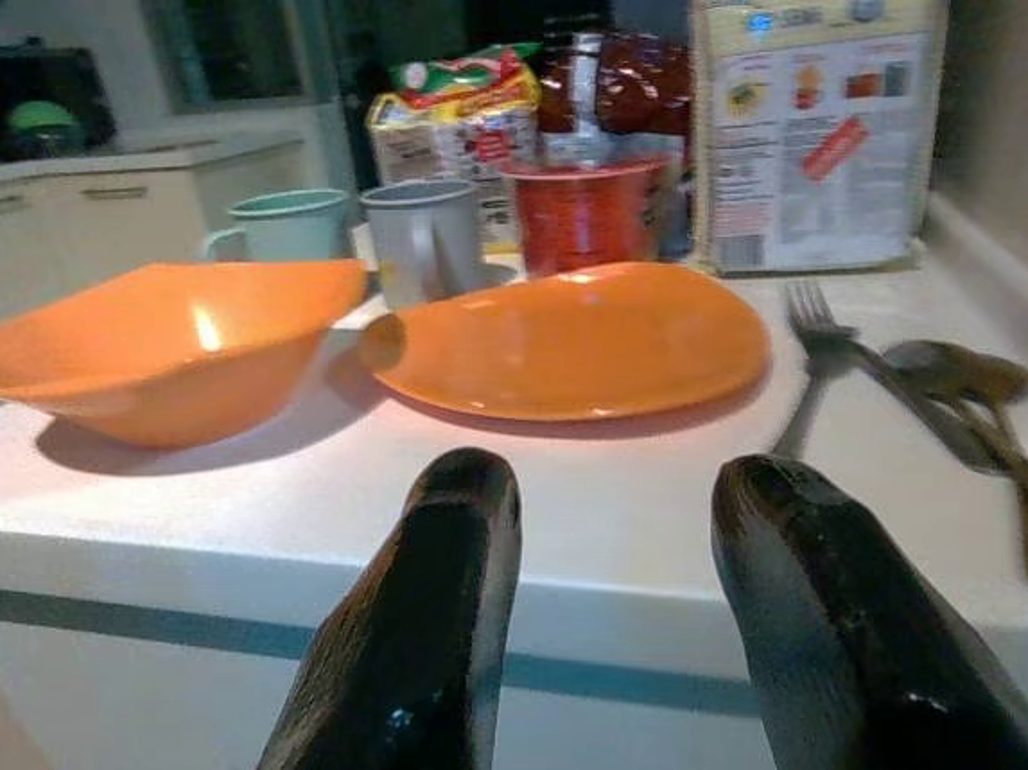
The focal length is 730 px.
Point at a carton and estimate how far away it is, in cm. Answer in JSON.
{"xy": [808, 128], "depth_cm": 45.4}
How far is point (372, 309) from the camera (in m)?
0.514
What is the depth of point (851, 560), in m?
0.069
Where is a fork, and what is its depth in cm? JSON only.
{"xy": [811, 367], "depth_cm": 35.7}
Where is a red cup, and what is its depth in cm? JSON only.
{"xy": [587, 212], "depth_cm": 48.9}
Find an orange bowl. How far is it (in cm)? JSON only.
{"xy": [162, 349], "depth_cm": 40.5}
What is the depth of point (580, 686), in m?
0.272
